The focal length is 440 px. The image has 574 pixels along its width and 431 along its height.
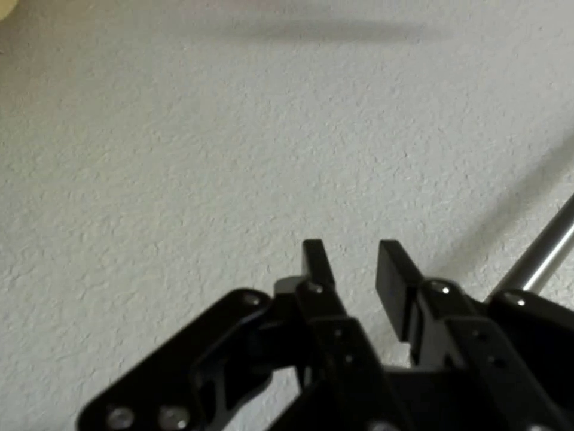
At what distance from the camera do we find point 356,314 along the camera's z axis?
1.094 feet

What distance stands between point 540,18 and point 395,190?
0.389 meters

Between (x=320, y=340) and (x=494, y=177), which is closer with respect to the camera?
(x=320, y=340)

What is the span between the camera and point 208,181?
0.399 m

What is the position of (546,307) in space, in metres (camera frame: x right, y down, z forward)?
(0.069, 0.025, 0.119)

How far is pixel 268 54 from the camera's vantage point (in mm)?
531

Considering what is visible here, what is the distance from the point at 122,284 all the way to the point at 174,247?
0.049 m

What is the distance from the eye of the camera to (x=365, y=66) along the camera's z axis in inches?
20.69

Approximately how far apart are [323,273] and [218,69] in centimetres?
42.1

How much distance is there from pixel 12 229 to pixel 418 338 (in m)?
0.340

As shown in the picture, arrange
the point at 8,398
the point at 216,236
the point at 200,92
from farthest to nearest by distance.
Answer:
1. the point at 200,92
2. the point at 216,236
3. the point at 8,398

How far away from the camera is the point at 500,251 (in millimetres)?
372

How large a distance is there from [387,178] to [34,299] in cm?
31.2

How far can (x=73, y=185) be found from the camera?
15.06 inches

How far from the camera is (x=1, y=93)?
0.451m

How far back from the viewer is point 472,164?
0.433 metres

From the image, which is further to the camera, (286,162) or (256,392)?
(286,162)

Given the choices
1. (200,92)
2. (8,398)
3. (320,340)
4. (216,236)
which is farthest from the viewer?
(200,92)

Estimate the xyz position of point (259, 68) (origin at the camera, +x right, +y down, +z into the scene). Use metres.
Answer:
(-0.032, -0.172, 0.513)

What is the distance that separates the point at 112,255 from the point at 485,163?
1.162 ft

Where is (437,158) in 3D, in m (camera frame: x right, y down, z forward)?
(0.148, -0.056, 0.436)

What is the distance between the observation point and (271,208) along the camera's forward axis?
387 mm
